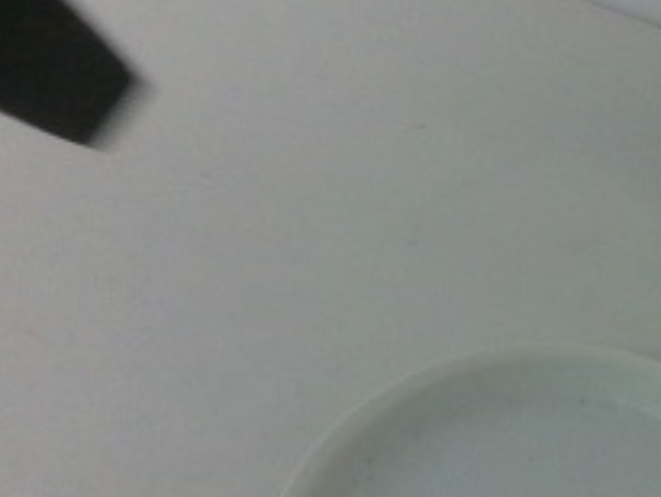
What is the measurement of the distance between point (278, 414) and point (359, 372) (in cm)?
3.6

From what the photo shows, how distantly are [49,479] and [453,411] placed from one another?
0.511ft

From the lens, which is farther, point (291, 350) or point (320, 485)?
point (291, 350)

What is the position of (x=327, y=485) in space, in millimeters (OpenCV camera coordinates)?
(-2, 88, 546)

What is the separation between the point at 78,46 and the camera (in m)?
0.360

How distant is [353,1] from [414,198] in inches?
5.71

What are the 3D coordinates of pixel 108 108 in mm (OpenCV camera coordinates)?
(-52, -33, 369)

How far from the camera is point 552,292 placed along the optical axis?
0.597 m

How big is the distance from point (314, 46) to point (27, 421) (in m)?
0.237

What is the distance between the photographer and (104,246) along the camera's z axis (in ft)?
2.188

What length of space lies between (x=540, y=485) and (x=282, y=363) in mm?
124

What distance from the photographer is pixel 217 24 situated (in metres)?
0.761

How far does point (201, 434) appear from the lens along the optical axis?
58.5 cm

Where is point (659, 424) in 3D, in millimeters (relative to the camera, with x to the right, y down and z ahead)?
(123, 66, 541)

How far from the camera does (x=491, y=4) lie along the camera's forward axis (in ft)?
2.395

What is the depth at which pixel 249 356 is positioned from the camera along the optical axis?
60.7 cm

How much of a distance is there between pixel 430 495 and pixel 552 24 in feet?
0.891

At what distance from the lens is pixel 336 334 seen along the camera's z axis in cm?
60.6

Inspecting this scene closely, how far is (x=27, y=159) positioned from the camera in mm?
715
